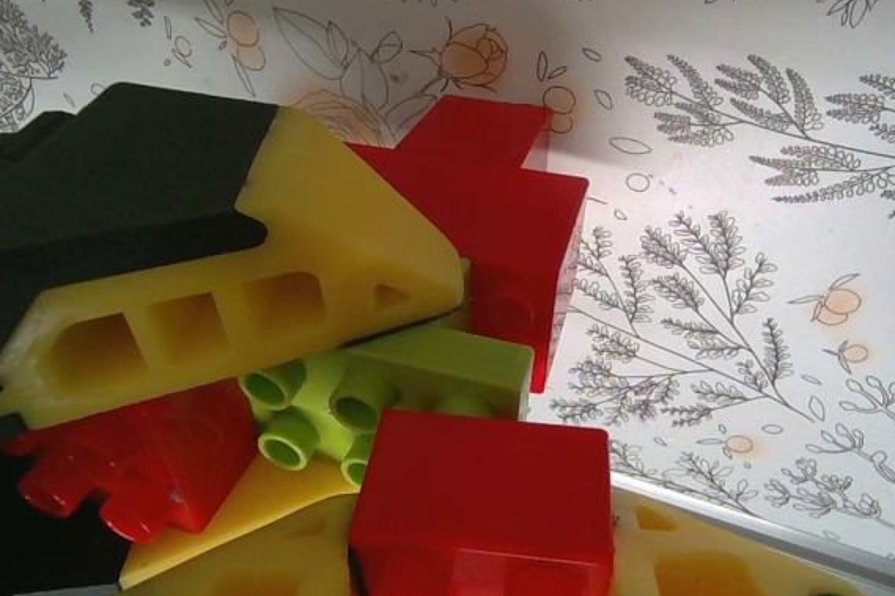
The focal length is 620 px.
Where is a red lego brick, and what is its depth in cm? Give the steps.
Position in the image: (482, 527)
Edges: (349, 533), (612, 557)
Apparent size = sqrt((612 - 349)**2 + (557 - 533)**2) = 264 px
Physical size ~ 3.2 cm
Depth = focal length * physical size / apparent size = 620 * 3.2 / 264 = 7.5 cm
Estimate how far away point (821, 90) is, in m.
0.147
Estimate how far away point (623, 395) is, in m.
0.225
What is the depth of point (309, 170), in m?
0.087
